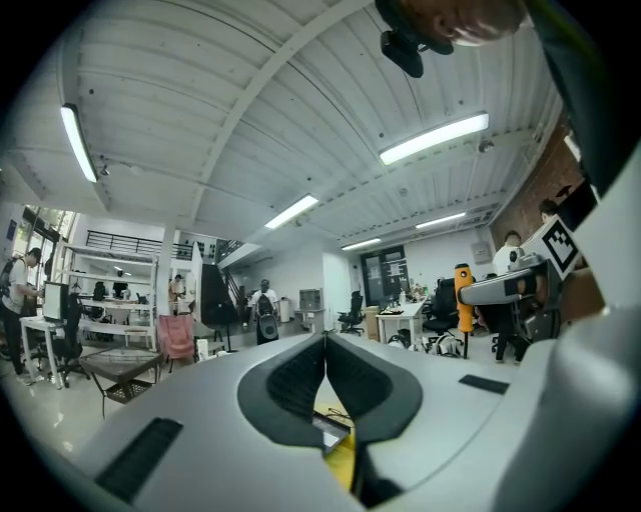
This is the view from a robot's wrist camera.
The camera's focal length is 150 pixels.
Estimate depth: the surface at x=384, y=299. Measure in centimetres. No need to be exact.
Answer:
272 centimetres
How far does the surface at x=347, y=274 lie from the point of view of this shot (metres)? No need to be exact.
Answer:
5.14 metres
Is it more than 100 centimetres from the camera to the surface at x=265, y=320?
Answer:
yep
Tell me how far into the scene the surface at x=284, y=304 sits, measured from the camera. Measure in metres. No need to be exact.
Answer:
4.69 metres
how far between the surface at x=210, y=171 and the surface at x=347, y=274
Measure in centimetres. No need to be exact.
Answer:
458 centimetres
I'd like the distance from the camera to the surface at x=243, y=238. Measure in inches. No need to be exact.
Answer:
146 inches
